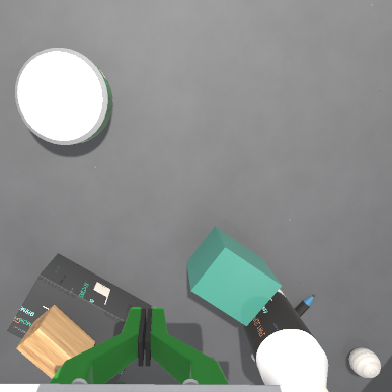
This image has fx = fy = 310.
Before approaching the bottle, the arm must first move 110 mm to the right and 92 mm down.
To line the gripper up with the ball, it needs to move 235 mm to the right.
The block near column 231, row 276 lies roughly 156 mm from the fingertips.
